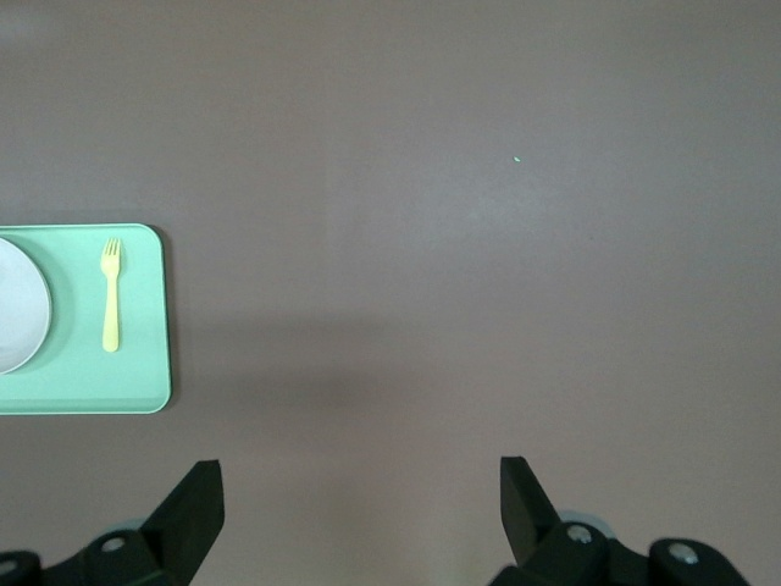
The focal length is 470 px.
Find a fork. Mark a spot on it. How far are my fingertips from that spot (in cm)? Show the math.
Where the fingertips would meet: at (362, 466), depth: about 16.4 cm
Fork: at (112, 294), depth: about 65.1 cm
Forward = object depth - fingertip depth = 65.1 - 16.4 = 48.7 cm
Right of the fingertips: about -37.9 cm
Down from the fingertips: about -6.0 cm
Total distance = sqrt(forward^2 + right^2 + down^2) = sqrt(48.7^2 + (-37.9)^2 + (-6.0)^2) = 62.0 cm
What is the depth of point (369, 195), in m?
0.629
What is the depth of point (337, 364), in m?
0.656
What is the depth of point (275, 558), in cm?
69.2
